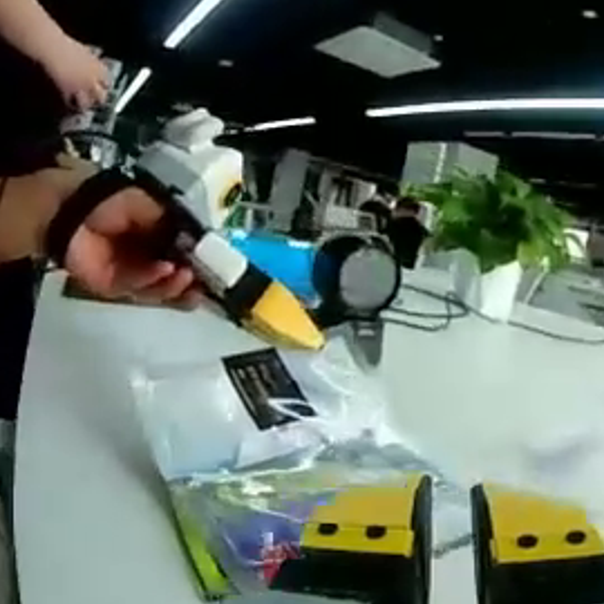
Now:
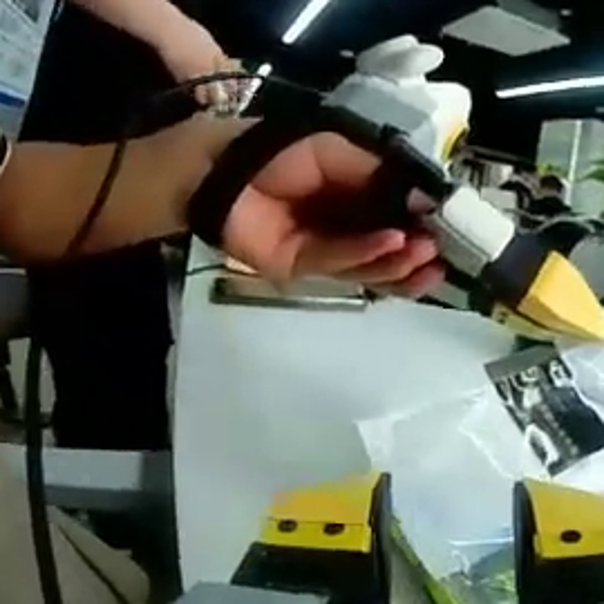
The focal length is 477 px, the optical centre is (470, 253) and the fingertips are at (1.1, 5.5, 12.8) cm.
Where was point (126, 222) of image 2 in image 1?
[3, 246]
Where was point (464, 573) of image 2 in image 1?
[195, 489]
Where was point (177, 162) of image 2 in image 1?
[39, 201]
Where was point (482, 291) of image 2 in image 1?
[229, 308]
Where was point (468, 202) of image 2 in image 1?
[213, 244]
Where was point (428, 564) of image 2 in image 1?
[172, 483]
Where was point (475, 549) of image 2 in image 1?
[205, 474]
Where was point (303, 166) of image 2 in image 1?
[117, 212]
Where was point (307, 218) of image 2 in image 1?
[119, 250]
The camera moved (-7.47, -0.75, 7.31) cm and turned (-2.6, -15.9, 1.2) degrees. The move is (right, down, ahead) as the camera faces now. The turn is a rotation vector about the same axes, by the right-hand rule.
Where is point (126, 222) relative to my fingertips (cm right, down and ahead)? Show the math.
Same point in image 1: (3, 246)
Lens distortion: too large to triangulate
Depth ≈ 20.9 cm
Right of the camera ≈ -18.7 cm
Down from the camera ≈ -1.7 cm
Offset = (right, down, depth) − fingertips = (-18.7, -1.7, 20.9) − (1.1, 5.5, 12.8) = (-19.8, -7.2, 8.1) cm
If I closed now, would that point be between the fingertips? no
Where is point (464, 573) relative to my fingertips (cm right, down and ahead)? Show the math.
Same point in image 1: (195, 489)
Lens distortion: significant, but it mostly cancels in the depth
Without the rotation = (195, 489) rotated by (2.6, 15.9, -1.2) degrees = (358, 443)
Parallax in y = 443 − 573 = -130 px
Pixels from centre = 443 − 253 = 190 px
Depth = (focal length × move down − pixels from centre × move ahead) ÷ parallax = (477 × (-0.75) − 190 × 7.31) ÷ (-130) = (-357.75 − 1388.9) ÷ (-130) = -1746.65 ÷ (-130) = 13.4 cm
Right of the camera ≈ -0.2 cm
Down from the camera ≈ 10.8 cm
Offset = (right, down, depth) − fingertips = (-0.2, 10.8, 13.4) − (1.1, 5.5, 12.8) = (-1.3, 5.3, 0.6) cm
If I closed now, would that point be between the fingertips? no
